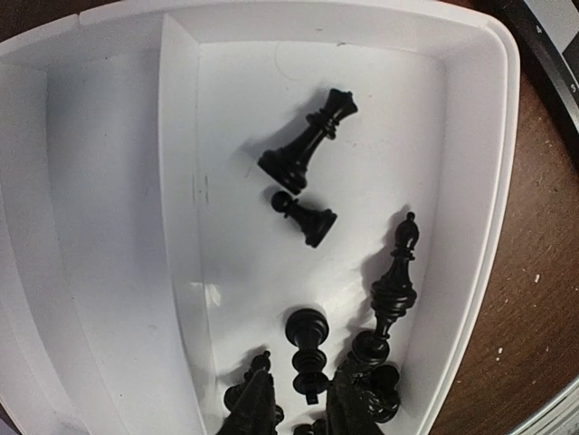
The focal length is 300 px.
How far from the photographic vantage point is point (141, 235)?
12.1 cm

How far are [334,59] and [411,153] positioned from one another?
4.7 centimetres

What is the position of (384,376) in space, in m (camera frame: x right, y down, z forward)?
(0.044, 0.077, 0.139)

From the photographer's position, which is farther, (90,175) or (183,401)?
(183,401)

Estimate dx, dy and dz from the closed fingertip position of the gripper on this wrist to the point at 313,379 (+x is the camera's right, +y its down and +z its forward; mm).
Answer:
(5, 2, 8)

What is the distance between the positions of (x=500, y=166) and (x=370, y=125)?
1.98 inches

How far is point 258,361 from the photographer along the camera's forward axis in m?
0.135

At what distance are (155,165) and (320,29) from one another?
0.081 meters

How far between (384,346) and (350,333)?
18 mm

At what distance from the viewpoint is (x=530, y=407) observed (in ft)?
0.570

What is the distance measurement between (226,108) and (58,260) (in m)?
0.113

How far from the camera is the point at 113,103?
0.104m

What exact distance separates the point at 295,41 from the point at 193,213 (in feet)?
0.249

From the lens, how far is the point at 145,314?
0.133m

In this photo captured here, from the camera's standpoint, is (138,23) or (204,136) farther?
(204,136)

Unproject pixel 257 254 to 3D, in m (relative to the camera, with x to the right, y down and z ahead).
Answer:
(-0.016, 0.011, 0.123)

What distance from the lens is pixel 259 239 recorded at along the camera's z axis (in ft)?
0.398

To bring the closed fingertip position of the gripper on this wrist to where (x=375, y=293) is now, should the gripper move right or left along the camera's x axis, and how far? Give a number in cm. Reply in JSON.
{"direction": "right", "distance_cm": 3.0}

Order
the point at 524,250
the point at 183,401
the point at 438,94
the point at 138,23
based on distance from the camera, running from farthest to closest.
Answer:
the point at 183,401 → the point at 524,250 → the point at 438,94 → the point at 138,23

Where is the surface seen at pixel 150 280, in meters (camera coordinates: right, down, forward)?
(-0.067, 0.025, 0.127)

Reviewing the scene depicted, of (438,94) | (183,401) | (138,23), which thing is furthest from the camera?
(183,401)

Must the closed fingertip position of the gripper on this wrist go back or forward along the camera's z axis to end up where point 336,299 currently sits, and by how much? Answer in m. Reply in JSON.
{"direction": "forward", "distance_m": 0.037}

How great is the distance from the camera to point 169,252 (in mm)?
90

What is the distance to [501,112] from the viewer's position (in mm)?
73

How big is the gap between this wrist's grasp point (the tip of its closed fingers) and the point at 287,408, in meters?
0.077

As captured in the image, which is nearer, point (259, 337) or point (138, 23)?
point (138, 23)

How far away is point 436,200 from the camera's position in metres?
0.118
